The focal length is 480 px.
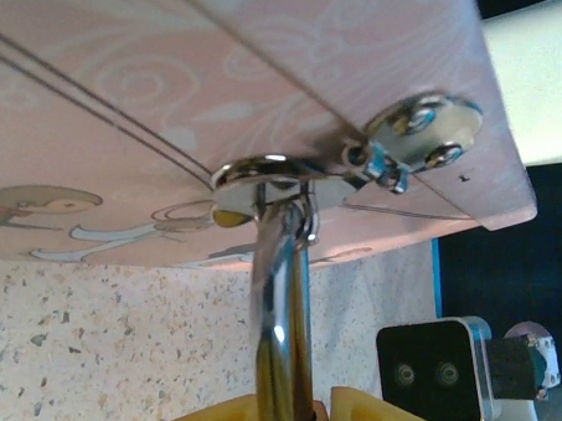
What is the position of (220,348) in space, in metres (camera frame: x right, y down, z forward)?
(-0.025, 0.057, 0.198)

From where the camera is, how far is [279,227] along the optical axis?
6.0 cm

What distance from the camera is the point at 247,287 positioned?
0.725 ft

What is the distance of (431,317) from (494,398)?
36.0 centimetres

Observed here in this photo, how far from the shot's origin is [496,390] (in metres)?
0.176

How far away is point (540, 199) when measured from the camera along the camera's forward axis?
1.859ft

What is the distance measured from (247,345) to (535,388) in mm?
117

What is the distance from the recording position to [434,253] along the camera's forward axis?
1.939ft

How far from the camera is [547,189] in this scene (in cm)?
56.4

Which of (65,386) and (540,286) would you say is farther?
(540,286)

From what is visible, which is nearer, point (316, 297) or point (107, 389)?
point (107, 389)

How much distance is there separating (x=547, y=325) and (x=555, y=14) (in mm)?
354

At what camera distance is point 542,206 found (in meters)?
0.565

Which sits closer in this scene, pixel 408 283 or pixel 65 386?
pixel 65 386

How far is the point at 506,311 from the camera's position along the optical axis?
57.4 cm

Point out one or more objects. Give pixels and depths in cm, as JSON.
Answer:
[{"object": "metal hasp", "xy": [258, 174], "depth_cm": 6.3}]

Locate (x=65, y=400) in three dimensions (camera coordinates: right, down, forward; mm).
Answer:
(-62, 54, 135)

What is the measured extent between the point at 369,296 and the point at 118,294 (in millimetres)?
236
